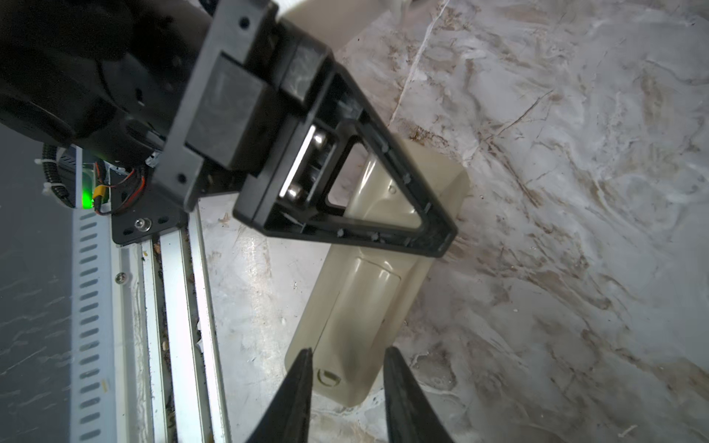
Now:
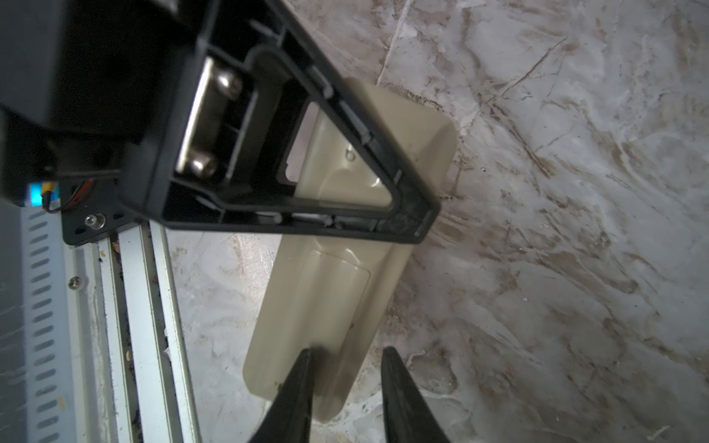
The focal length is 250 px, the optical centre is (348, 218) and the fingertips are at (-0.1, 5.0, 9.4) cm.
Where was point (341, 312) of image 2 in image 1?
[376, 310]
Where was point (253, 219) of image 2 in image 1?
[321, 231]
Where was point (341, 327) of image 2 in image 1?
[374, 323]
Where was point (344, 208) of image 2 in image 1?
[386, 228]
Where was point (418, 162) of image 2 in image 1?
[441, 197]
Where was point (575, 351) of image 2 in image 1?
[558, 357]
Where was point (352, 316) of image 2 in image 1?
[384, 314]
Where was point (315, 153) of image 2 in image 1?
[364, 186]
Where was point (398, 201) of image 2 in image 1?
[427, 225]
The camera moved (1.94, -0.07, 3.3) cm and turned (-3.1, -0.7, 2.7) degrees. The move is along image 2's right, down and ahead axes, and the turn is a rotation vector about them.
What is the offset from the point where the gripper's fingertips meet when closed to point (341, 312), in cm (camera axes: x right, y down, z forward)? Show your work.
Same point in image 1: (376, 310)
Lens distortion: small
Corrected for the turn = (376, 310) rotated by (3.1, 0.7, -2.7) degrees = (382, 294)
Disparity in x = 382 - 341 = 41 px
Pixels from centre = 382 - 348 = 34 px
Depth = (focal length * move right - pixels from centre * move ahead) / disparity = (250 * 1.94 - 34 * 3.3) / 41 = (485 - 112.2) / 41 = 372.8 / 41 = 9.1 cm
Right of the camera ≈ -0.3 cm
Down from the camera ≈ 3.2 cm
Offset = (right, down, depth) - fingertips = (-0.3, 3.2, 9.1) - (-0.1, 5.0, 9.4) = (-0.2, -1.8, -0.3) cm
Between the fingers? maybe
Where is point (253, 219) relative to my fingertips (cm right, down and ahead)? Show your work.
Same point in image 1: (321, 231)
Lens distortion: small
Corrected for the turn = (321, 231) rotated by (3.1, 0.7, -2.7) degrees = (324, 219)
Disparity in x = 324 - 253 = 71 px
Pixels from centre = 324 - 348 = -24 px
Depth = (focal length * move right - pixels from centre * move ahead) / disparity = (250 * 1.94 - (-24) * 3.3) / 71 = (485 - (-79.2)) / 71 = 564.2 / 71 = 7.9 cm
Right of the camera = (x - centre x) * depth / focal length = (253 - 348) * 7.9 / 250 = -3.0 cm
Down from the camera = (y - centre y) * depth / focal length = (219 - 218) * 7.9 / 250 = 0.0 cm
Offset = (right, down, depth) - fingertips = (-3.0, 0.0, 7.9) - (-0.1, 5.0, 9.4) = (-2.9, -5.0, -1.5) cm
Between the fingers? no
